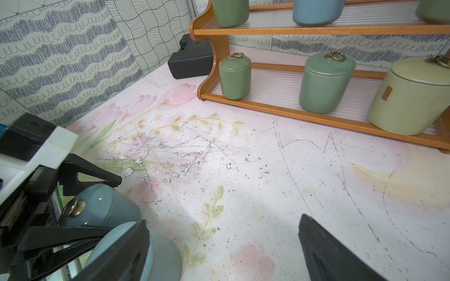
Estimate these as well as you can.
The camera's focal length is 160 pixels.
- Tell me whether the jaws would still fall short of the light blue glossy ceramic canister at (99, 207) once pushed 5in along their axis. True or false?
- False.
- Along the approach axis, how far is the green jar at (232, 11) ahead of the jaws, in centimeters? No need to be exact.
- 32cm.
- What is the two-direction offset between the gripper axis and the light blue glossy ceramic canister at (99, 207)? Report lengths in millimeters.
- 168mm to the left, 86mm down.
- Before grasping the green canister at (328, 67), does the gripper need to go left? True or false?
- False.
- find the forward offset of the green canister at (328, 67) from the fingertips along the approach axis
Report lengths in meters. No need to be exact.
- 0.23m.
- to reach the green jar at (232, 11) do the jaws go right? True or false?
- True.
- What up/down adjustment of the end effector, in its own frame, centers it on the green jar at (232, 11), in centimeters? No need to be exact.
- 16cm up.
